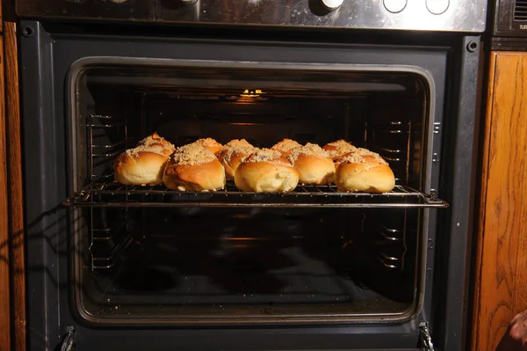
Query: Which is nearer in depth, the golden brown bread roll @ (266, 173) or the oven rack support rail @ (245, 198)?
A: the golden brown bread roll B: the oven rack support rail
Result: A
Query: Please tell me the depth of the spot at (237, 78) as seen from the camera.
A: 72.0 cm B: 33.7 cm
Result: A
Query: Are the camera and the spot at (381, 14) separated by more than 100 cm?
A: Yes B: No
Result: B
